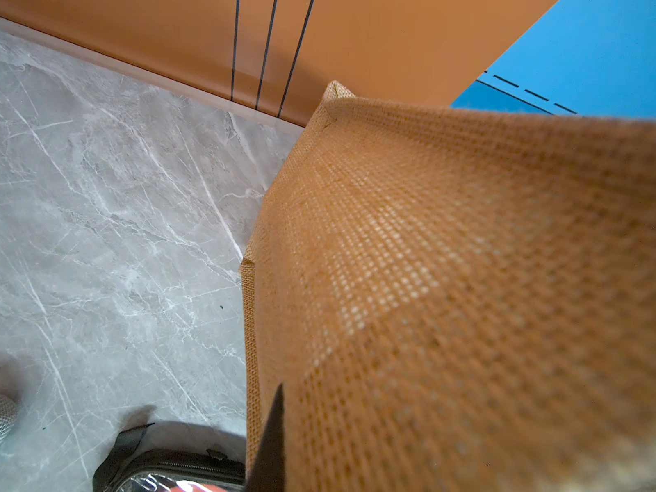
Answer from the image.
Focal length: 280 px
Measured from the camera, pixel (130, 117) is 31.5 centimetres away.
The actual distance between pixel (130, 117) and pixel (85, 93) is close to 5.8 centimetres.
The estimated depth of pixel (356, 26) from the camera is 29.0 centimetres.
